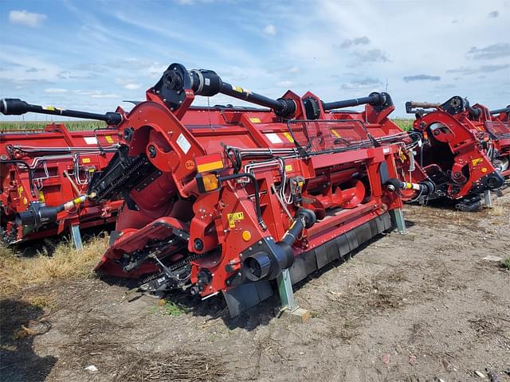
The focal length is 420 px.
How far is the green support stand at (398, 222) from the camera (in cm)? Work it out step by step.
Edges: (396, 208), (401, 234)
Real size ≈ 38.8 cm
Size in the image = √((401 − 396)² + (234 − 208)²) = 26 px
Depth = focal length × real size / size in the image = 420 × 38.8 / 26 = 626.8 cm
